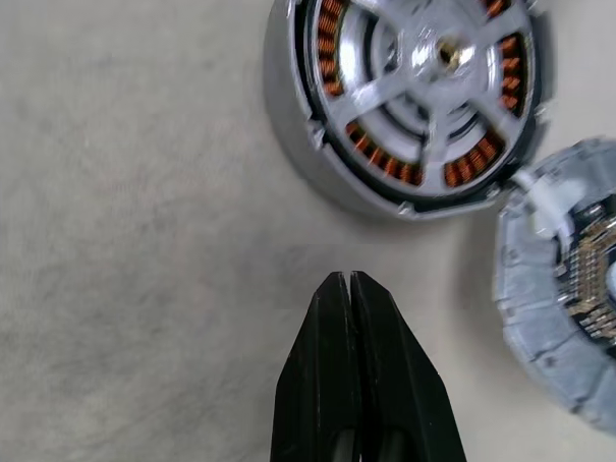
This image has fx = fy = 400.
**By what amount is the spoked rotor near (430, 56) deeper than point (317, 349)? No need to be exact.**
5 centimetres

**Find the distance between point (97, 342) and the camera. No need to be exact.**
10 centimetres

**Work out how far point (372, 132) is from the camera's viewpoint. No need to be exact.**
11 centimetres

**Can you tell how far point (342, 179) is from the camera? No need to be exact.**
12 centimetres

**If I drew a straight line from the spoked rotor near (430, 56) to point (238, 456), how long would it be? No need to be exact.**
13 centimetres

